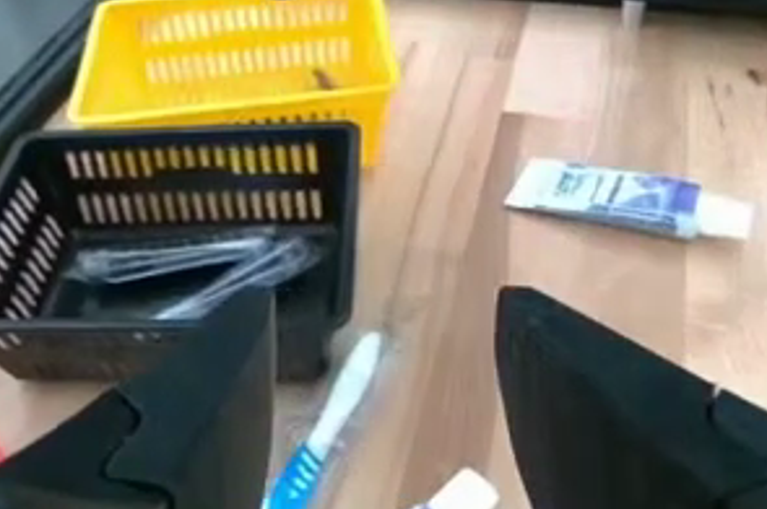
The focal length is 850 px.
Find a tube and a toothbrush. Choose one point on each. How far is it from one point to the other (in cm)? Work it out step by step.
Tube: at (656, 203), depth ≈ 36.3 cm
Toothbrush: at (302, 471), depth ≈ 29.1 cm
Gap in the image plane ≈ 17.7 cm
Depth gap = 36.3 - 29.1 = 7.2 cm
Total distance = sqrt(gap in the image plane^2 + depth gap^2) = sqrt(17.7^2 + 7.2^2) = 19.1 cm
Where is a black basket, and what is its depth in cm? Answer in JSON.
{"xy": [94, 188], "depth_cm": 39.1}
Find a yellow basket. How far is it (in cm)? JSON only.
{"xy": [222, 55], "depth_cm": 47.8}
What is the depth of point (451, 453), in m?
0.301
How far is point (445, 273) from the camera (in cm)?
36.6
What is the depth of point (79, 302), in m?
0.367
